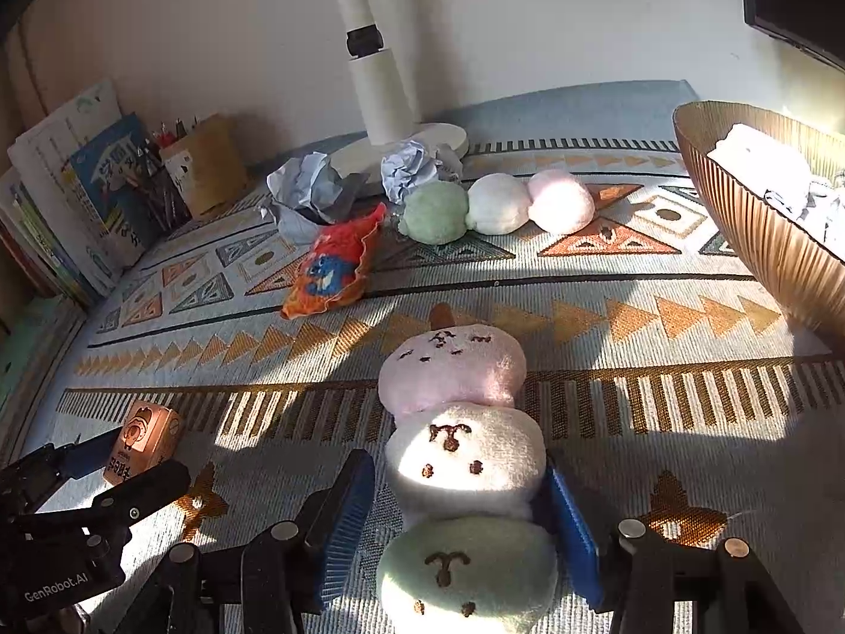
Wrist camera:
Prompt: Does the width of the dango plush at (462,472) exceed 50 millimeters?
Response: no

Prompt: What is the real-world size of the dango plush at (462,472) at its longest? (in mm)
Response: 47 millimeters

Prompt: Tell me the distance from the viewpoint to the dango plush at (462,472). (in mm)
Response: 97 millimeters

